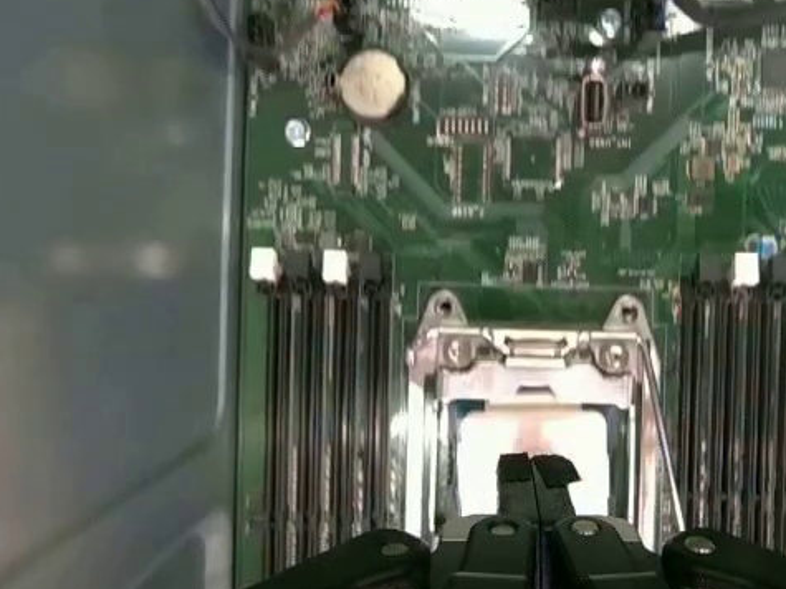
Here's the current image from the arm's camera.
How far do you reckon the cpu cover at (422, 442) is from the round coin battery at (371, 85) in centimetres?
10.8 centimeters.
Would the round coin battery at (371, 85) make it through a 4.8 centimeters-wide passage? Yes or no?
Yes.
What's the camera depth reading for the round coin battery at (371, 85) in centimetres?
19.4 centimeters.
